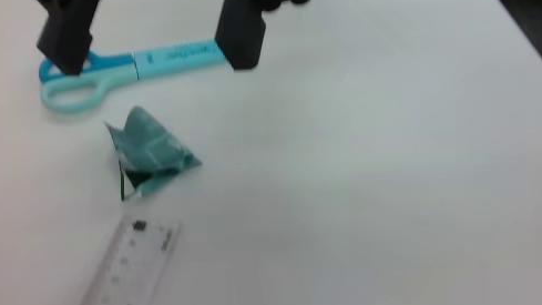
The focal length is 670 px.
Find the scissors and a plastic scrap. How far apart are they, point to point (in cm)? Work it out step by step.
Scissors: pixel (131, 64), depth ~ 37.9 cm
Plastic scrap: pixel (150, 159), depth ~ 32.9 cm
Gap across the image ~ 5.2 cm
Depth gap = 37.9 - 32.9 = 5.0 cm
Total distance = sqrt(gap across the image**2 + depth gap**2) = sqrt(5.2**2 + 5.0**2) = 7.2 cm
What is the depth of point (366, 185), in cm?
31.8
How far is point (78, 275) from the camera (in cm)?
29.5
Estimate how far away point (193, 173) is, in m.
0.331
